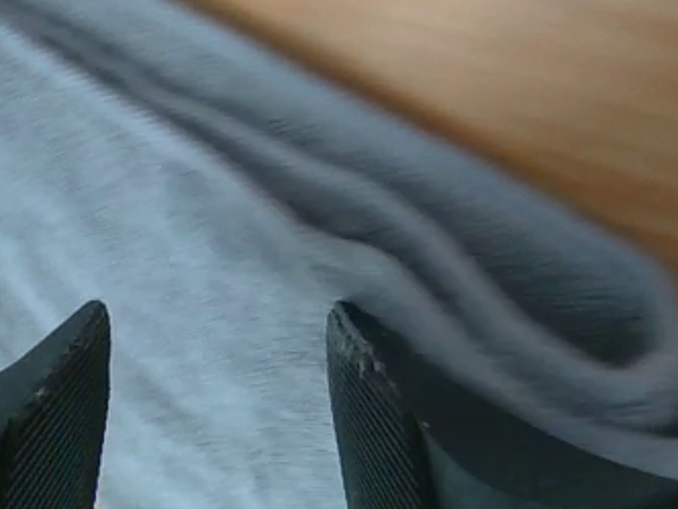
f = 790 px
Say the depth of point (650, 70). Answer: 10.0cm
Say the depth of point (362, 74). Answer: 13.1cm
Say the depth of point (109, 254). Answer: 18.7cm
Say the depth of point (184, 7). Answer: 14.6cm
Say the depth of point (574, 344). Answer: 12.5cm
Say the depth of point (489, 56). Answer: 11.4cm
